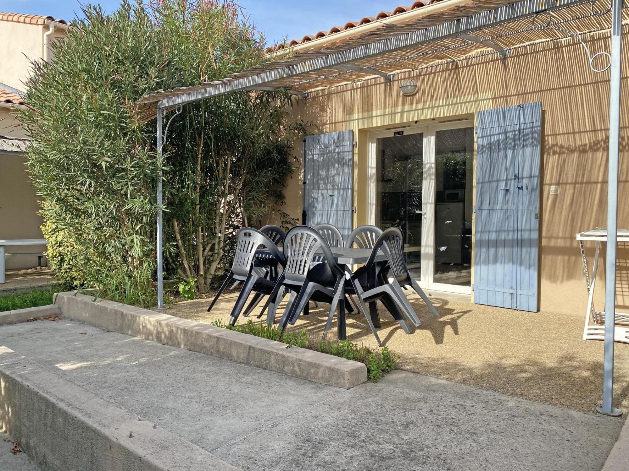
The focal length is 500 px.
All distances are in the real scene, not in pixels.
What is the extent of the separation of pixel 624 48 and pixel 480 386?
3.75 m

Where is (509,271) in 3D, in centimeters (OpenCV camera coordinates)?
(212, 39, 548)

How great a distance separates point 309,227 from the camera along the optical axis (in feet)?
13.9

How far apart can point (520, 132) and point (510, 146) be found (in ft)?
0.58

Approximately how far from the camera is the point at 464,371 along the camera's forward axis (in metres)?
3.49

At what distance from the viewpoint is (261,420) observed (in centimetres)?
282

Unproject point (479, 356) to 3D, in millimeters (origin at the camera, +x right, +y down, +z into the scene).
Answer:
(1247, 921, 3818)

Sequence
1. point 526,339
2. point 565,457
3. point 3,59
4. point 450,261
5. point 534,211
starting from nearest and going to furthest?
point 565,457
point 526,339
point 534,211
point 450,261
point 3,59

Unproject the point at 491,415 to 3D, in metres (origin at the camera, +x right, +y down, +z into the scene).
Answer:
(0.97, 0.98, 2.76)

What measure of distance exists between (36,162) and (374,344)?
436 centimetres

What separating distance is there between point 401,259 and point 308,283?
90cm

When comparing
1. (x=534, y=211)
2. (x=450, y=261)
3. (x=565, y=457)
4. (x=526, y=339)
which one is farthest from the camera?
(x=450, y=261)

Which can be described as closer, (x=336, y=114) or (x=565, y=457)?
(x=565, y=457)

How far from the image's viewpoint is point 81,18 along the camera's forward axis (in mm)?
5668

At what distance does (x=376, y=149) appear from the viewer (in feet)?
23.5

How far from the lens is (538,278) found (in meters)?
5.36

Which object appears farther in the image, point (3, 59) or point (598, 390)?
point (3, 59)

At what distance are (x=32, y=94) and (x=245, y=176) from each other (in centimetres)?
276

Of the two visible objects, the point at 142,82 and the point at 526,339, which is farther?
the point at 142,82

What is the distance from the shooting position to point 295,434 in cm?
262

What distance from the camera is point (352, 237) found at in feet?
18.8

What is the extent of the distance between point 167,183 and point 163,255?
879 millimetres

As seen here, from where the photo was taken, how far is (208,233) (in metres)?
6.76
